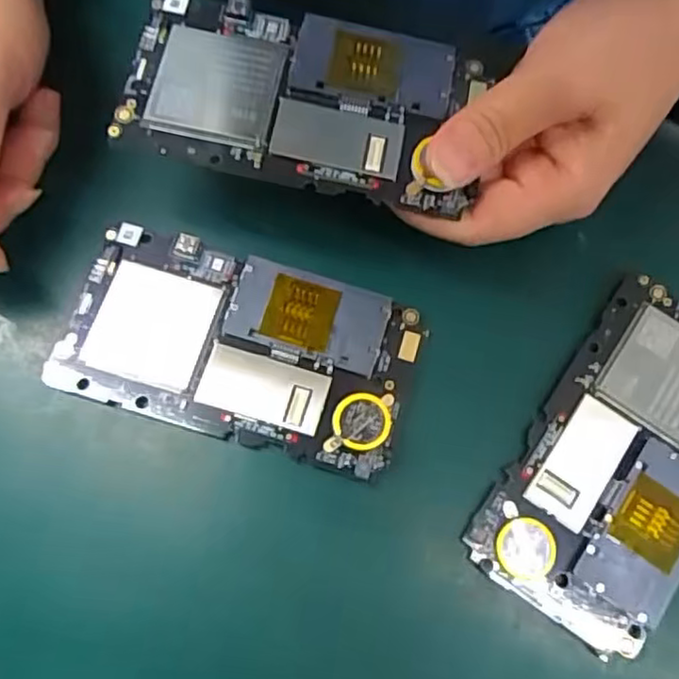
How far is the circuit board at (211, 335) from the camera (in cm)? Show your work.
Edge pixels: (78, 298), (404, 397)
Actual span ≈ 12.6 cm
Apparent span = √((404 - 78)² + (397 - 298)²) = 341 px
Focal length ≈ 660 px
Distance = focal length · actual span / apparent span = 660 · 12.6 / 341 = 24.4 cm
